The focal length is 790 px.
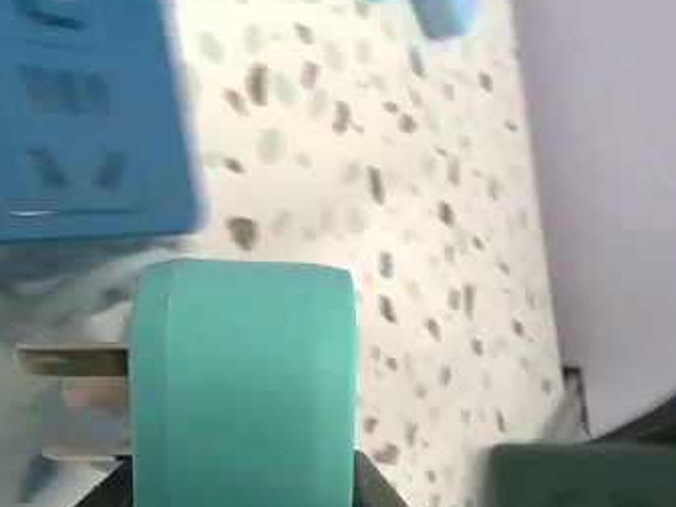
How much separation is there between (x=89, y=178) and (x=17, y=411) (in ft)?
0.41

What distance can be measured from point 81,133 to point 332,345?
68 millimetres

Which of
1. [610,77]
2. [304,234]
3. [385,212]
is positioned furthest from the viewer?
[610,77]

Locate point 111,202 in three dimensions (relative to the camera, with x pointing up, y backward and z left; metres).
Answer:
(0.009, -0.146, 0.042)

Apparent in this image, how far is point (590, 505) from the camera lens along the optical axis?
0.16 meters

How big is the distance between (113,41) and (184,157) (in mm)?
26

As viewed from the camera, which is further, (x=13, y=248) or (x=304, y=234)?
(x=304, y=234)

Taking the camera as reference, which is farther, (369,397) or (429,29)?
(429,29)

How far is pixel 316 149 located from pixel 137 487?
0.31m

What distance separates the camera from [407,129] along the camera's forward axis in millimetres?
492

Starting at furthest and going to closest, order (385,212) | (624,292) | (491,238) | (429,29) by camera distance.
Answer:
(624,292)
(491,238)
(429,29)
(385,212)

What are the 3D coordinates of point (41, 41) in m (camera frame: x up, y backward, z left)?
(0.037, -0.140, 0.053)

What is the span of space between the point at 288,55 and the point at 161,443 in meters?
0.30

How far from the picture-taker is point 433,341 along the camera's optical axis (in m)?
0.51

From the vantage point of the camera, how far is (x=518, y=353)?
650 millimetres

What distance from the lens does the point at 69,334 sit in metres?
0.25

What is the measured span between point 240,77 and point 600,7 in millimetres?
439

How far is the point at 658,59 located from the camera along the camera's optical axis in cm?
67.3

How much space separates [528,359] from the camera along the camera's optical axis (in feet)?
2.20

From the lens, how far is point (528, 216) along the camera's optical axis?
688mm

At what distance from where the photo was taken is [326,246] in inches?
15.83

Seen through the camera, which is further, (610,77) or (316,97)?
(610,77)

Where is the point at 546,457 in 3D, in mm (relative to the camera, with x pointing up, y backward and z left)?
(-46, -173, -46)
